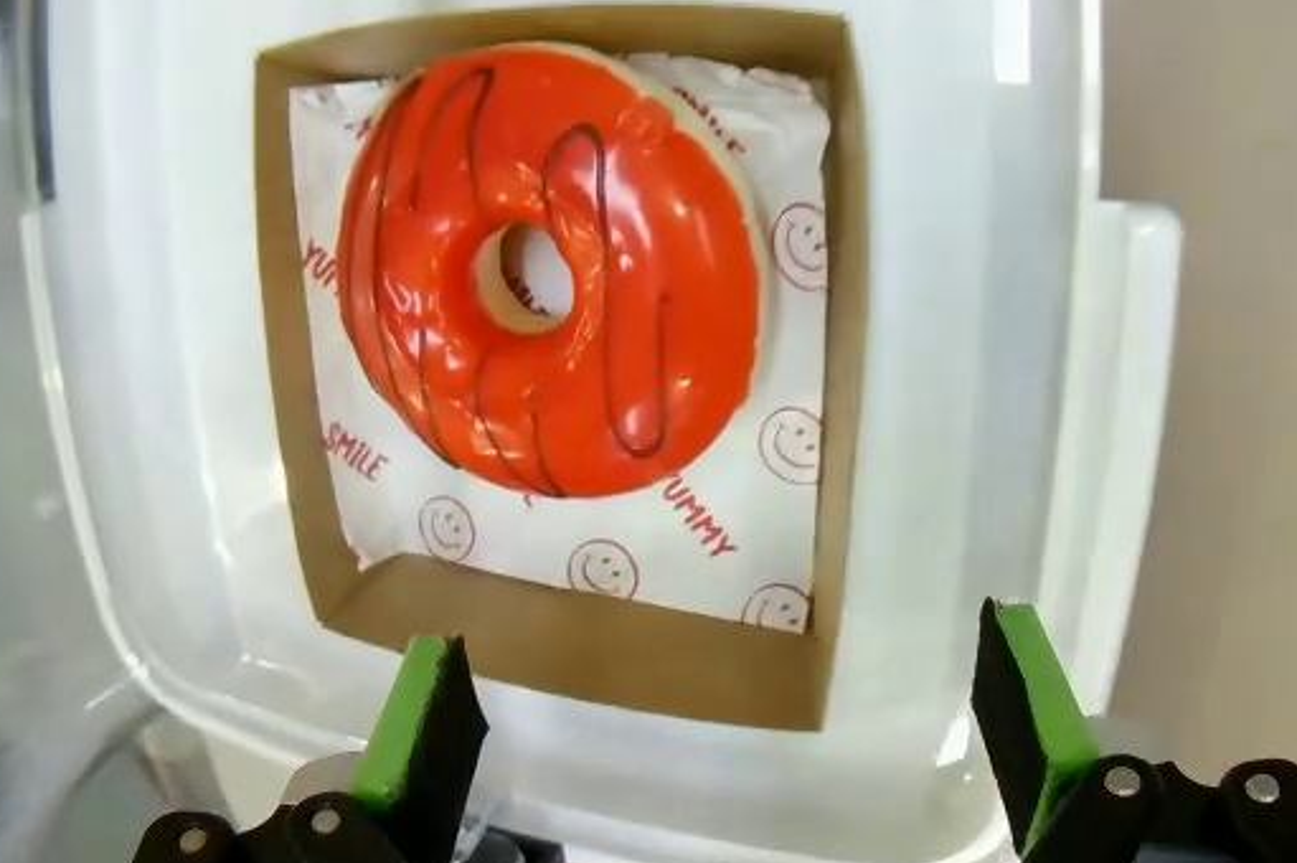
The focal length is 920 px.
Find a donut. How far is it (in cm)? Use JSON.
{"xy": [666, 288], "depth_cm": 16.3}
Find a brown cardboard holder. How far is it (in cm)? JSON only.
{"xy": [579, 653], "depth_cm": 21.1}
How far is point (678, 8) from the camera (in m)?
0.152
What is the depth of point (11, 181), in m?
0.235
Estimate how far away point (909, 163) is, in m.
0.177
